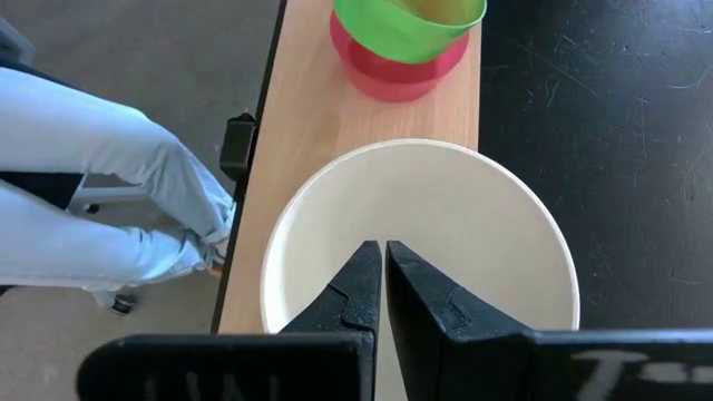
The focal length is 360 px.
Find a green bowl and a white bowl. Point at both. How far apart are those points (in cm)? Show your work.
Green bowl: pixel (407, 29), depth ≈ 24.6 cm
White bowl: pixel (414, 191), depth ≈ 21.3 cm
Difference across the image ≈ 11.1 cm
Depth difference = 24.6 − 21.3 = 3.3 cm
Straight-line distance = √(difference across the image² + depth difference²) = √(11.1² + 3.3²) = 11.6 cm
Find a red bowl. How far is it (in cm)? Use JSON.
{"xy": [394, 81], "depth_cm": 29.5}
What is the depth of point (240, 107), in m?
1.214
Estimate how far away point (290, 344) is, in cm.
3.5
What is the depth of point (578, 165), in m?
0.363
